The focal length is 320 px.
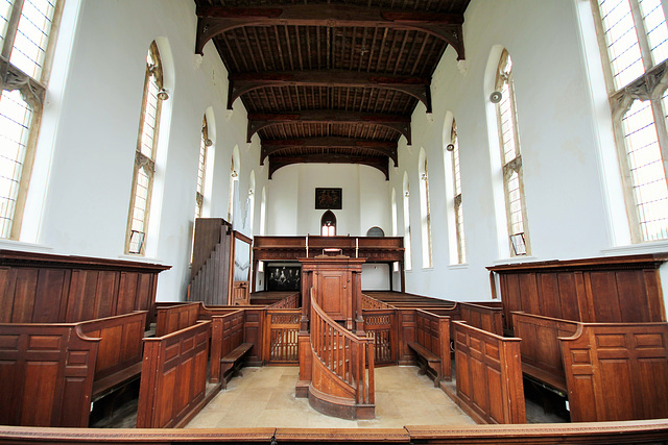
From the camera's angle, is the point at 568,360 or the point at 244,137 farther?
the point at 244,137

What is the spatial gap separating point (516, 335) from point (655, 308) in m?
1.45

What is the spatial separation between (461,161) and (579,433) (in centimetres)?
723

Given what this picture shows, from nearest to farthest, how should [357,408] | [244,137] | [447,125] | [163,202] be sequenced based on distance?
[357,408] → [163,202] → [447,125] → [244,137]

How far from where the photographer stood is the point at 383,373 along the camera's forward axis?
16.2ft

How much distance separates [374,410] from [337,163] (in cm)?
1512

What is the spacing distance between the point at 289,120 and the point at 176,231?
7.65 m

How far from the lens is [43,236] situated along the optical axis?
3553mm

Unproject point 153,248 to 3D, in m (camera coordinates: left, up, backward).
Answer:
(3.26, -0.47, -5.88)

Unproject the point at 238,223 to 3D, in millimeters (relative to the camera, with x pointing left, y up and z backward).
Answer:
(2890, -32, -9828)

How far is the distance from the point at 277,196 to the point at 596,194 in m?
14.6

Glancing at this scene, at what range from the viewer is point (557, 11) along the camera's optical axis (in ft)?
14.6

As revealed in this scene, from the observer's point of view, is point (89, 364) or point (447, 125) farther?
point (447, 125)

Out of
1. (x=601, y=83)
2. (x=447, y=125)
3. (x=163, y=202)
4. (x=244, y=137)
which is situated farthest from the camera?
(x=244, y=137)

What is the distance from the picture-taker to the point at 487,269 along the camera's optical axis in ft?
19.7

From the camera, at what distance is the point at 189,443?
1313mm

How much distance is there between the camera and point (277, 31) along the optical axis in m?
8.62

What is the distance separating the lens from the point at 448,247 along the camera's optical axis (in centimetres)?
866

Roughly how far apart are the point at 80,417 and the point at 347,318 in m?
3.17

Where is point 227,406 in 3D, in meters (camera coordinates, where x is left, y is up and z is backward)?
(1.19, -2.06, -3.62)

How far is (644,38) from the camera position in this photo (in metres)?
3.56

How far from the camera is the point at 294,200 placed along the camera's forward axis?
55.7 feet

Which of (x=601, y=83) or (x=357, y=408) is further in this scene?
(x=601, y=83)
